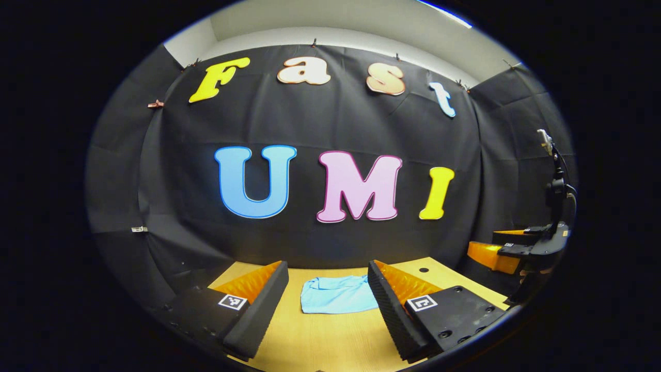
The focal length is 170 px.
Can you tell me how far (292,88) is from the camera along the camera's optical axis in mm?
578

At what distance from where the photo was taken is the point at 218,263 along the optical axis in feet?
2.116

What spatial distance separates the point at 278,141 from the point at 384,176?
1.533 feet

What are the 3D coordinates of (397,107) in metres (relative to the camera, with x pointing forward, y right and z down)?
(0.630, 0.319, -0.432)

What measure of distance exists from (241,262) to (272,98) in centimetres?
92.6

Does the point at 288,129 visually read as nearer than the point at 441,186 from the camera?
Yes

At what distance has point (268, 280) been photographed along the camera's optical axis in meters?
0.099

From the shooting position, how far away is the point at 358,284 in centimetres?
58.9

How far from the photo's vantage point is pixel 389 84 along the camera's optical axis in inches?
23.94

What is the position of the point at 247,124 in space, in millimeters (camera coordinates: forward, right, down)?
(580, -339, -305)

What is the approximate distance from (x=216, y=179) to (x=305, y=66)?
27.88 inches

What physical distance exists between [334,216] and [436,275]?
61.9 cm

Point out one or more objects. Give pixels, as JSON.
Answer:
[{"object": "wooden table", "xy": [330, 341]}]

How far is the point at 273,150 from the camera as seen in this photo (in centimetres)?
61.0

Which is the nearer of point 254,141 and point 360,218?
point 254,141

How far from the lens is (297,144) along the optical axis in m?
0.622

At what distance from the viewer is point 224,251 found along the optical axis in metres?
0.674

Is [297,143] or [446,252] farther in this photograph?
[446,252]
